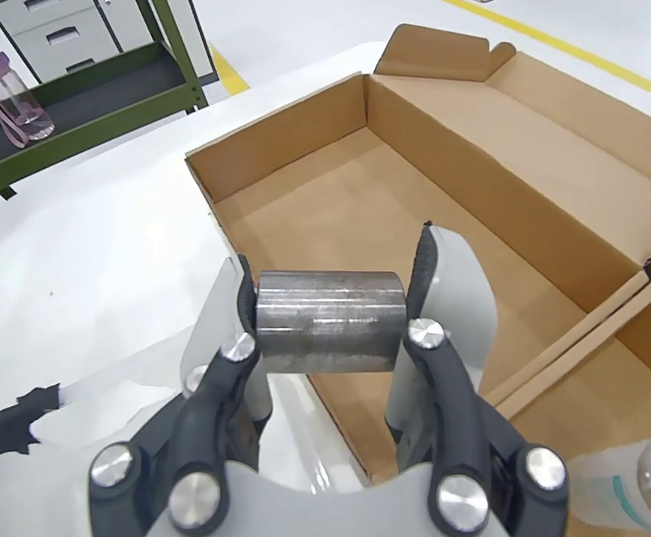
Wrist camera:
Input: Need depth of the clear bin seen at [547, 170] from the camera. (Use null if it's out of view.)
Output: null
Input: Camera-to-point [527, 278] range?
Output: 28 centimetres.
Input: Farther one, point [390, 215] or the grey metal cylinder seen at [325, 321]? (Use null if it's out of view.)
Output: Point [390, 215].
